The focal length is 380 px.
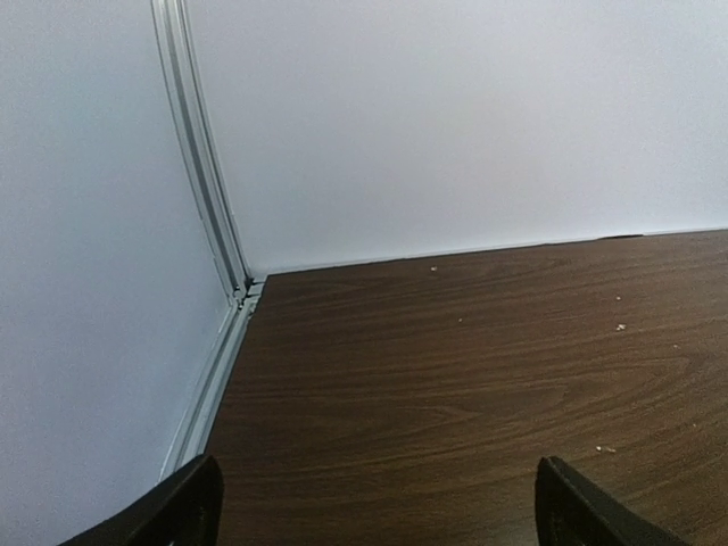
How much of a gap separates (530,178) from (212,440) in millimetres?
441

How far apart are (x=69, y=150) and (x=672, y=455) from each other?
0.462 metres

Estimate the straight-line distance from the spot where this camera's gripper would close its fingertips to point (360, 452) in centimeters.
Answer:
15.6

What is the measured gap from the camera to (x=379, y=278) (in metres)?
0.425

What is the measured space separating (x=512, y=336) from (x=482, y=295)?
0.069m

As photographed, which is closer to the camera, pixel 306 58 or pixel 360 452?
pixel 360 452

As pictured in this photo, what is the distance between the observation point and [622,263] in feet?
1.289

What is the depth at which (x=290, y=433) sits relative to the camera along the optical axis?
256mm

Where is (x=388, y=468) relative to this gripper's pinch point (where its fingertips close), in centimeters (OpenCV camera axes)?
(0.8, 6.4, 13.2)

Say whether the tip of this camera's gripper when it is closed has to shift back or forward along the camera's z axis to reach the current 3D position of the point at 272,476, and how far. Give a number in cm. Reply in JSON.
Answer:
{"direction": "forward", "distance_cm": 13.4}

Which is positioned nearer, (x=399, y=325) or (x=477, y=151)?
(x=399, y=325)

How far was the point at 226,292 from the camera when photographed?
46.2 centimetres

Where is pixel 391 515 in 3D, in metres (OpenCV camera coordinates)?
(0.011, 0.135, 0.195)

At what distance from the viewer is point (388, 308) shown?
374mm

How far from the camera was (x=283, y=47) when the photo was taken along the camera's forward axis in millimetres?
359

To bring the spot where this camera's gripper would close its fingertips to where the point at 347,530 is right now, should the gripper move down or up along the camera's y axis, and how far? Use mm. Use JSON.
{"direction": "down", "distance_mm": 89}

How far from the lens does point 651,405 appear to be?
0.224 meters

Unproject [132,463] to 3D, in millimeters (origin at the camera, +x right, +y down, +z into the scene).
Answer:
(-178, 132, 222)

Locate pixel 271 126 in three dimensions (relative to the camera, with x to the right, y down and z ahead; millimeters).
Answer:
(-118, -181, 403)

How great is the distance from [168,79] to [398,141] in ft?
0.887

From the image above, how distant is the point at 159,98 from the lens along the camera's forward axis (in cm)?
32.4

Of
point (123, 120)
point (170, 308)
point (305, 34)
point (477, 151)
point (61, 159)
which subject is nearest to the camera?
point (61, 159)

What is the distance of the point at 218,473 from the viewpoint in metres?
0.094

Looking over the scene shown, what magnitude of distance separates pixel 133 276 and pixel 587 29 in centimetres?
55.0

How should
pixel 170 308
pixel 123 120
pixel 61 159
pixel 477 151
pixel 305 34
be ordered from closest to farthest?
pixel 61 159 → pixel 123 120 → pixel 170 308 → pixel 305 34 → pixel 477 151

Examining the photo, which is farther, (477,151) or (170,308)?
(477,151)

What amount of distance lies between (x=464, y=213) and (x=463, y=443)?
30.2 centimetres
